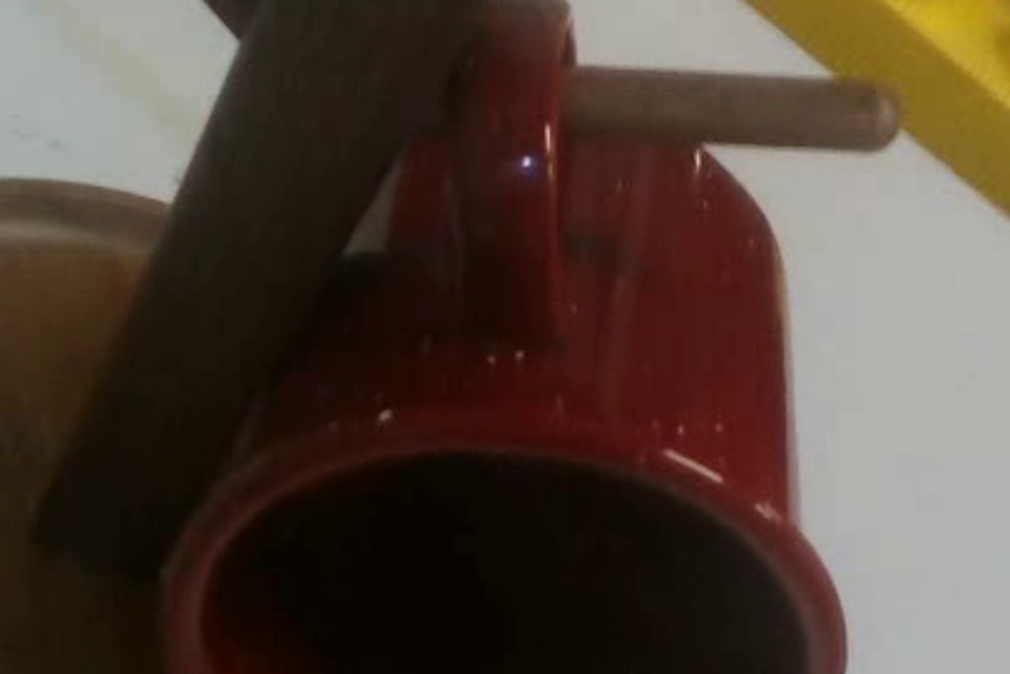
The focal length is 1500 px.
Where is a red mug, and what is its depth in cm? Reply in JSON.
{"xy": [501, 516], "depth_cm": 27.9}
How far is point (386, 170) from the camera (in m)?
0.19
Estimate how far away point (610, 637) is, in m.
0.27
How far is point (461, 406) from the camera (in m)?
0.19
